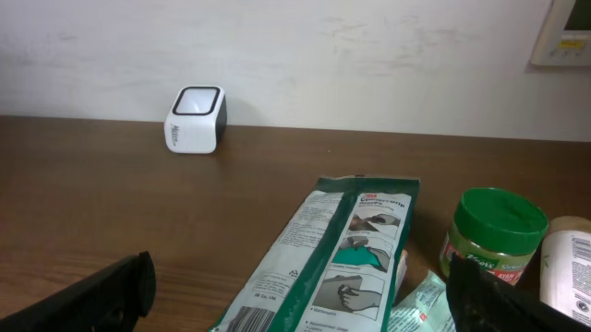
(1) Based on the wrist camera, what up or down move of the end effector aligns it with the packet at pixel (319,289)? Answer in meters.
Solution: down by 0.129 metres
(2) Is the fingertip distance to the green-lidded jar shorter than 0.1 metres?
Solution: no
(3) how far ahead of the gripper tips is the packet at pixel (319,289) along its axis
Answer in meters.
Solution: 0.115 metres
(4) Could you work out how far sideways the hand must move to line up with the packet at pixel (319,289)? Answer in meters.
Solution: right by 0.021 metres
